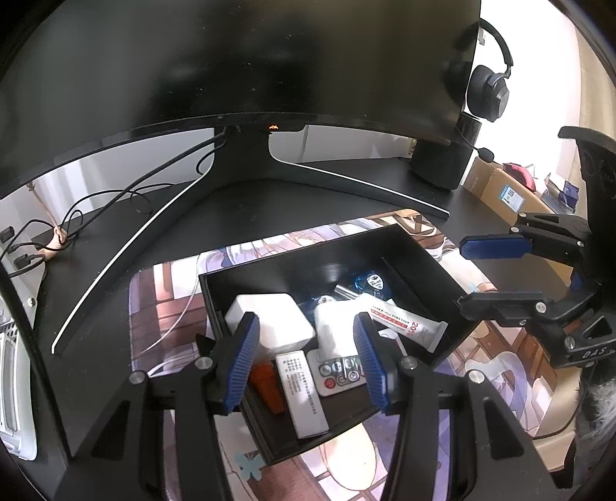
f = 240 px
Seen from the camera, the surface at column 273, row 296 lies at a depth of 18 cm.
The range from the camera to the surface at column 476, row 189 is 52 cm.
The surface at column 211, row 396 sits 6 cm from the camera.
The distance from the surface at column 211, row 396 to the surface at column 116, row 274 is 24 cm.
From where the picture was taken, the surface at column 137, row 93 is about 11 cm away.
